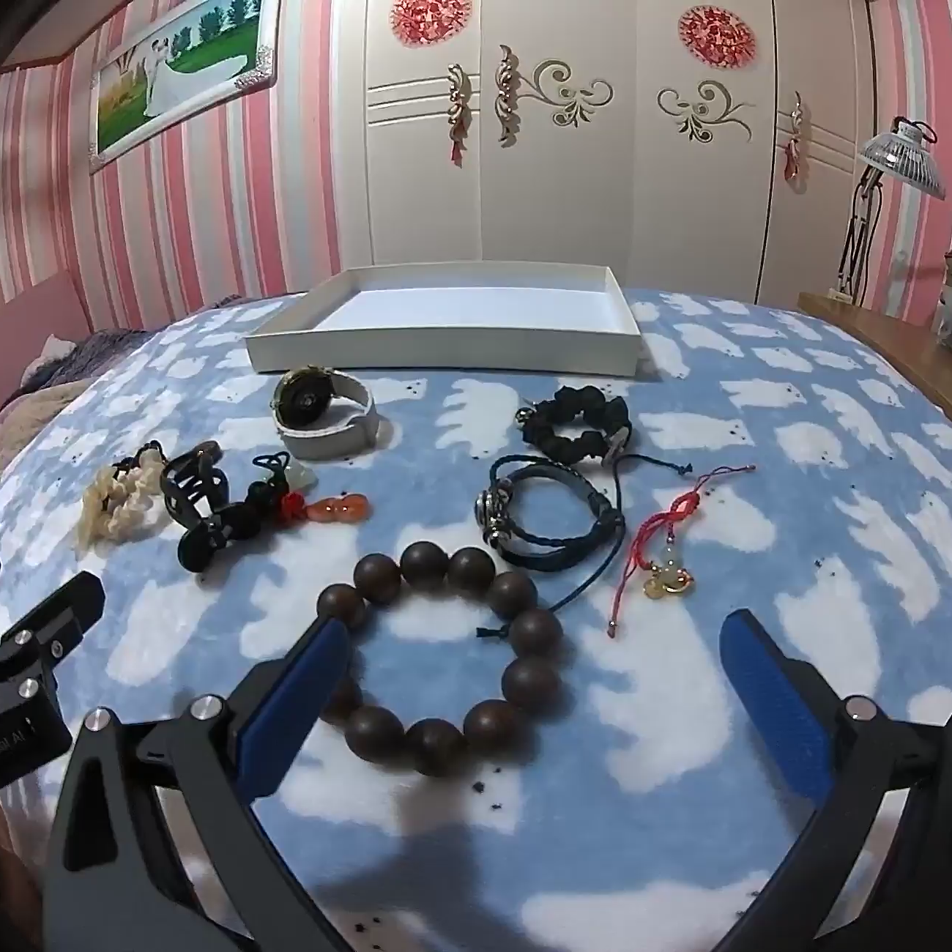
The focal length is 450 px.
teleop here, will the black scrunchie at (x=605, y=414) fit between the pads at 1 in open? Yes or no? No
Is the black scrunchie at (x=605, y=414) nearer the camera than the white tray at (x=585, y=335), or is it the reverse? black scrunchie
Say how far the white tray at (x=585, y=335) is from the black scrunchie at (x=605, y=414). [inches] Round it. 3
